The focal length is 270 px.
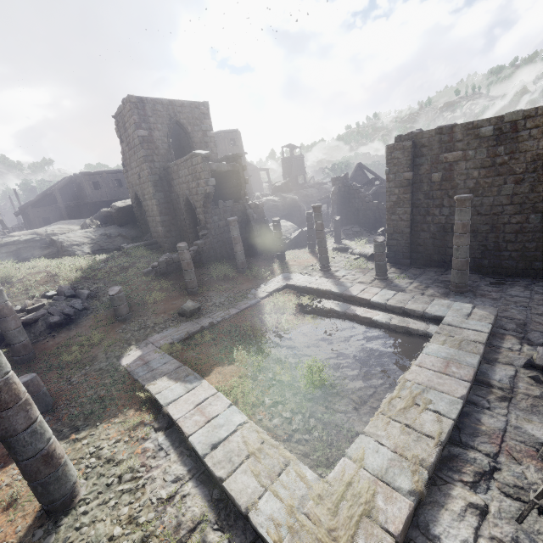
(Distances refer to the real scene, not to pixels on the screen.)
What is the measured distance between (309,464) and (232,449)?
161cm

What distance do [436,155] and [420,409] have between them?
12189mm

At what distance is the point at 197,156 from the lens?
623 inches

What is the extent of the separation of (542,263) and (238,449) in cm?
1429

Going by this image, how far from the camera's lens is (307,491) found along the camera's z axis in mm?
4582

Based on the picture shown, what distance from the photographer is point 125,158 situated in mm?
21812

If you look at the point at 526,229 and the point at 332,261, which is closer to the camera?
the point at 526,229

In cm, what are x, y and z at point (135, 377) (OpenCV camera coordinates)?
(-424, 332, 845)

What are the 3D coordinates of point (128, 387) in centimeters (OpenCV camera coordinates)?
(-436, 353, 828)

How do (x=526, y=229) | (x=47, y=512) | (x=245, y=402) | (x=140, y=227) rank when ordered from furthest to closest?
(x=140, y=227) → (x=526, y=229) → (x=245, y=402) → (x=47, y=512)

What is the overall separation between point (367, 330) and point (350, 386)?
3115 millimetres

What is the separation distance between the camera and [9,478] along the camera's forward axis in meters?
5.70

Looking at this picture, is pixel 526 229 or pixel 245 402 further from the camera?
pixel 526 229

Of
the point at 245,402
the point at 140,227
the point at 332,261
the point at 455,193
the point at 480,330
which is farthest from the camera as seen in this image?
the point at 140,227

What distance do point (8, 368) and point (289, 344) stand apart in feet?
24.8

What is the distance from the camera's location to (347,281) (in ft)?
47.1

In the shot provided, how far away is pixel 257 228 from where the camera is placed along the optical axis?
19.4m

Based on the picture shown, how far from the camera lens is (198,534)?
4.39 m

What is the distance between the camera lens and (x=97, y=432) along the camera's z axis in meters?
6.73

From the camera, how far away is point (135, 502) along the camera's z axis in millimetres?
5078

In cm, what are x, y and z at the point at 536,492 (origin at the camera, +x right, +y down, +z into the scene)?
(370, 308, 379)

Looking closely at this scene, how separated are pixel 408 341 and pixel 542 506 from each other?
5.57 meters

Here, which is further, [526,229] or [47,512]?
[526,229]
